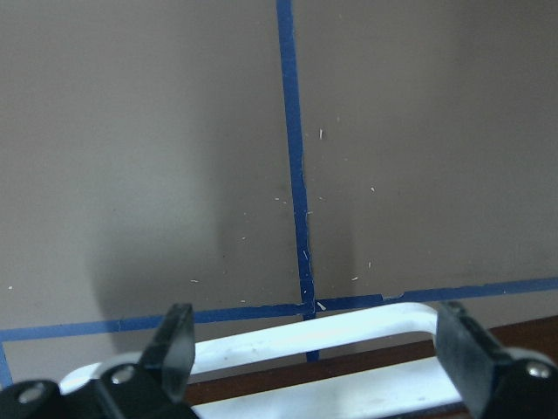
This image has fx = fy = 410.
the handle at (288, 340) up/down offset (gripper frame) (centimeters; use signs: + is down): 2.0
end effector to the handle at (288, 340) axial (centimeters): 1.0
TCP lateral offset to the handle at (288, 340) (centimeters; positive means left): 1.1
